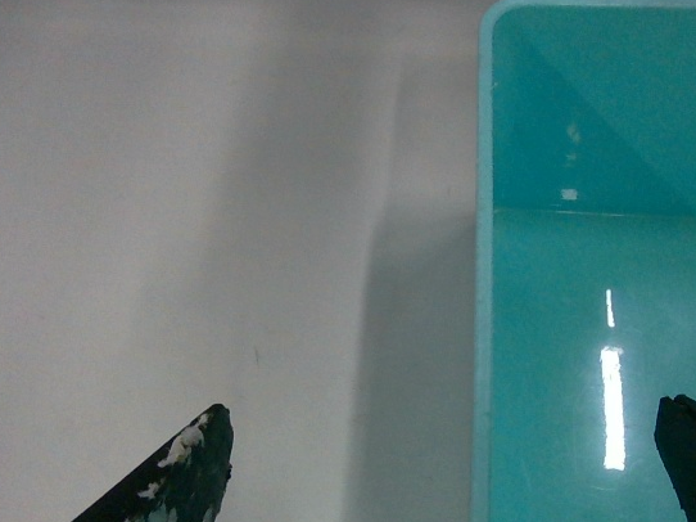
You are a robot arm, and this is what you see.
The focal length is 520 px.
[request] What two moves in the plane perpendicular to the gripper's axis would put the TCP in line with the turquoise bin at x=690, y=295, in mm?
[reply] 118 mm to the right and 41 mm down
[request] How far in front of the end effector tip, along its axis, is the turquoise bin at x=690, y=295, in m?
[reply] 0.117 m
